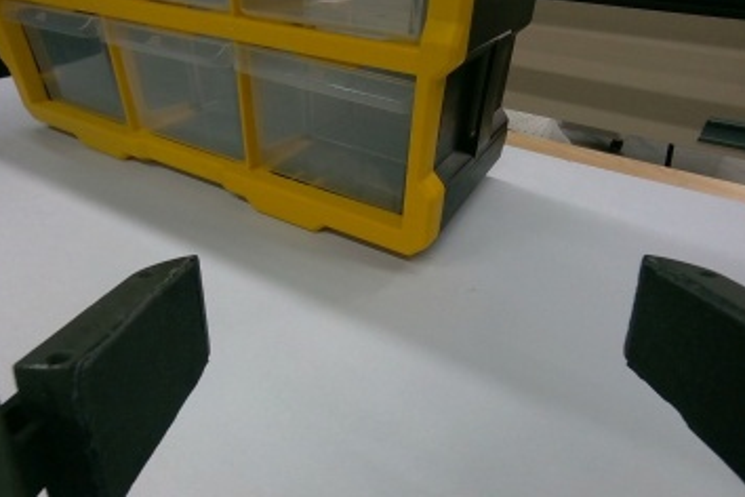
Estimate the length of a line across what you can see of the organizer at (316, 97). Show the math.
Physical size ≈ 38.3 cm
Edges: (47, 123), (506, 123)
Apparent size = 506 - 47 = 459 px
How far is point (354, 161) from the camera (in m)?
0.27
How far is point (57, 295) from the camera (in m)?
0.24
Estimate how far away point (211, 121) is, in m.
0.32
